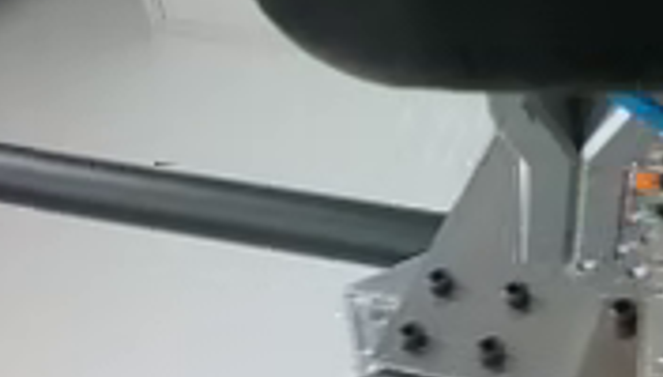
the spot at pixel [107, 62] distance from viewpoint (m): 2.00
the spot at pixel [148, 197] distance from viewpoint (m): 0.56
the spot at pixel [92, 5] distance from viewpoint (m): 2.17
the spot at pixel [118, 69] distance from viewpoint (m): 1.98
